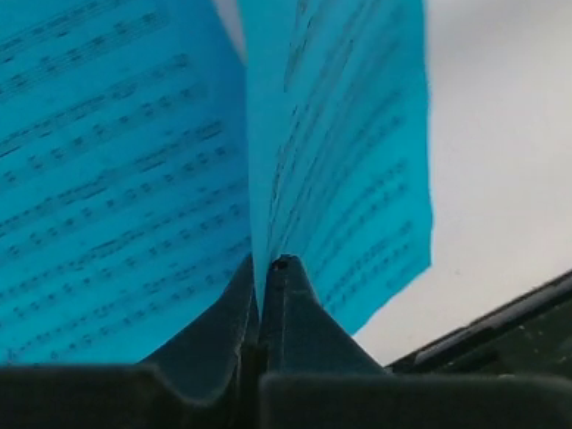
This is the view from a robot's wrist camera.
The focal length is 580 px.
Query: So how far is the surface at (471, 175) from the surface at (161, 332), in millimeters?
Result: 202 mm.
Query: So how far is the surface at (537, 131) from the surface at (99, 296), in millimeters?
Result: 259 mm.
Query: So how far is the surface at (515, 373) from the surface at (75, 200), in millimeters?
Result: 356 mm.
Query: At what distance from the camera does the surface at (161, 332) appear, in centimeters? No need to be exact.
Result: 34 cm.
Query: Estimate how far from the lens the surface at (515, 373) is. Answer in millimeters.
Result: 451 mm.
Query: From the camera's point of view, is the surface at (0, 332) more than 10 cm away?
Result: Yep.
